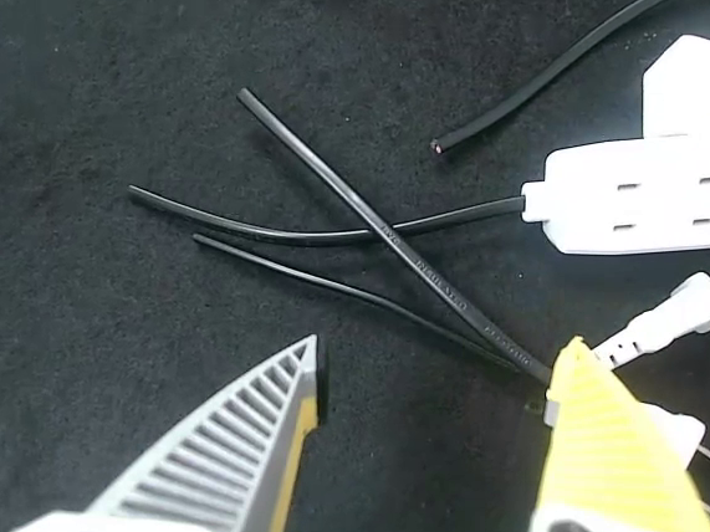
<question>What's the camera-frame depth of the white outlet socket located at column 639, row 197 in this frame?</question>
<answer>15.7cm</answer>
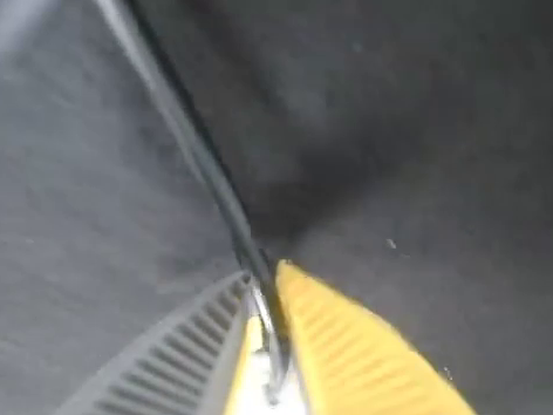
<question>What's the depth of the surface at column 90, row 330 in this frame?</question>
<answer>14.0cm</answer>
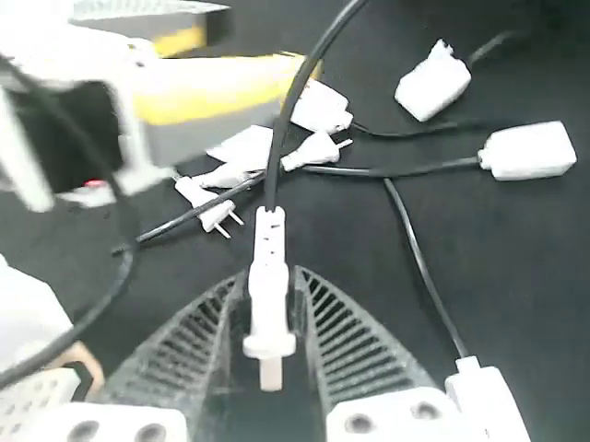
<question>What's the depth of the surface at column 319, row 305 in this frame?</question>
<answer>11.2cm</answer>
